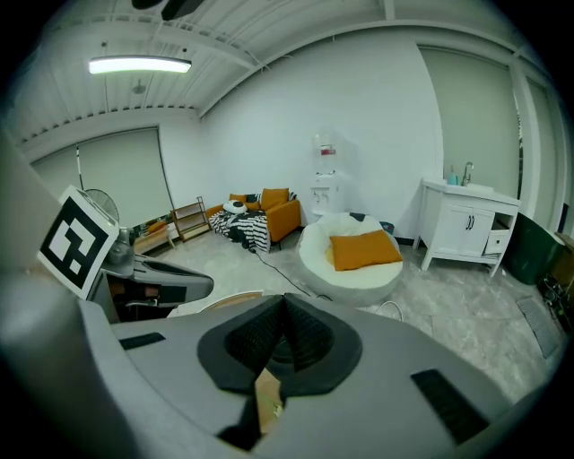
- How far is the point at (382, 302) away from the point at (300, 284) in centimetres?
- 68.4 cm
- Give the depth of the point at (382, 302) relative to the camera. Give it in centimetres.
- 80.2 cm
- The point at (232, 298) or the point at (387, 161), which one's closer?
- the point at (232, 298)
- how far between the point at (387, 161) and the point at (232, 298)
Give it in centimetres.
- 180.5 cm
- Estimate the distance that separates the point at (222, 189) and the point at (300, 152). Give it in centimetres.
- 206.8 cm
